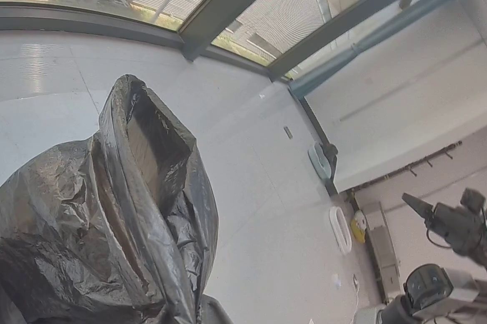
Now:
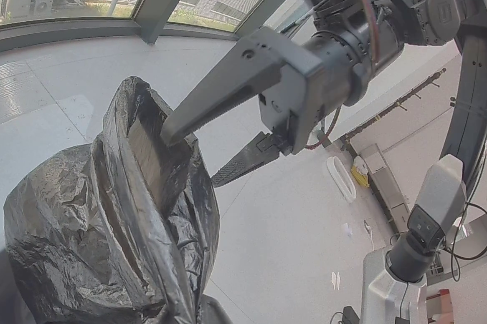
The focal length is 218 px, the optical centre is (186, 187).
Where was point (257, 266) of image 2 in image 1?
[245, 299]
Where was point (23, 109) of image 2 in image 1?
[55, 92]
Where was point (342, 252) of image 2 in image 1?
[327, 302]
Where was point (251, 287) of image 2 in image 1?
[236, 319]
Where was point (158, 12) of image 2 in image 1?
[204, 33]
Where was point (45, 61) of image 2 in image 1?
[86, 50]
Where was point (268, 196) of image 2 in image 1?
[269, 233]
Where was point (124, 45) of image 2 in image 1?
[163, 55]
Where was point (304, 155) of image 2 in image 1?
[309, 198]
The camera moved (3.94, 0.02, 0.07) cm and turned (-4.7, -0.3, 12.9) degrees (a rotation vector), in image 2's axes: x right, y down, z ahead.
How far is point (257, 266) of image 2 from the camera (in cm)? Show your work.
Same point in image 1: (245, 299)
Lens distortion: too large to triangulate
Estimated depth ≈ 72.4 cm
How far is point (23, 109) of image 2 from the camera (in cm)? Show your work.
Same point in image 1: (55, 92)
Lens distortion: too large to triangulate
Estimated depth ≈ 50.6 cm
